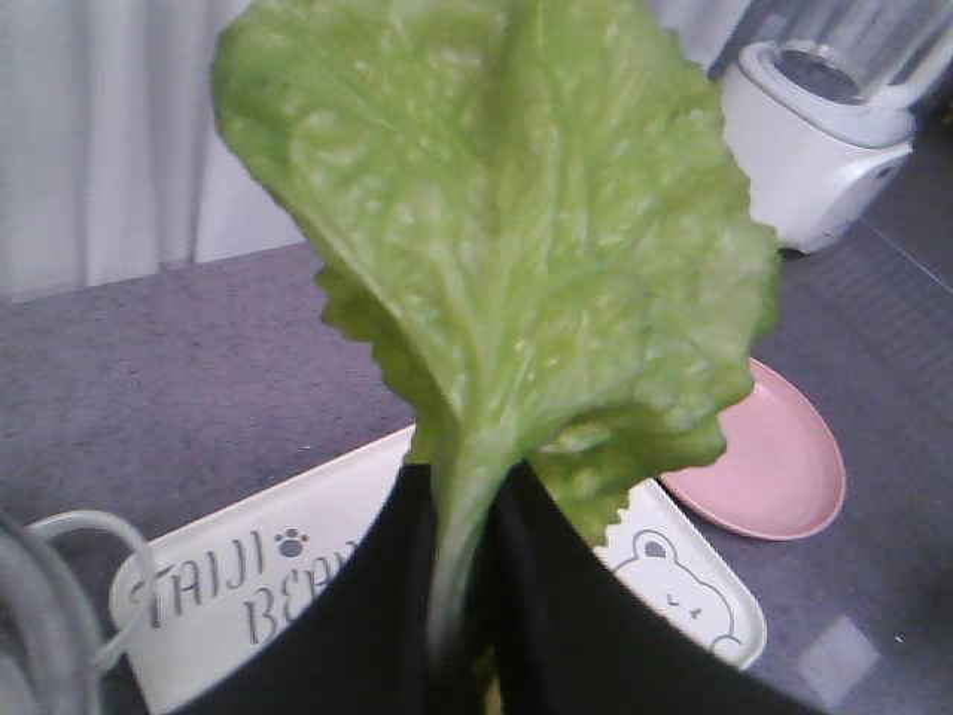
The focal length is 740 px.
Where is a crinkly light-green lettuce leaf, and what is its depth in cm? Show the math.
Pixel: (511, 182)
Edge pixels: (345, 331), (740, 172)
Span in the image = √((740 - 345)² + (331 - 172)²) = 426 px
Physical span ≈ 6.8 cm
Depth = focal length × physical span / span in the image = 740 × 6.8 / 426 = 11.8 cm
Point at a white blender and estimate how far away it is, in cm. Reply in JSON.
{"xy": [819, 100], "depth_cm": 77.5}
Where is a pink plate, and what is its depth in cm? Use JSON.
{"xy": [776, 484], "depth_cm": 63.4}
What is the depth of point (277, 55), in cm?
10.8
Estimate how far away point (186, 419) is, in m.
0.533
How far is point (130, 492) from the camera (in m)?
0.486
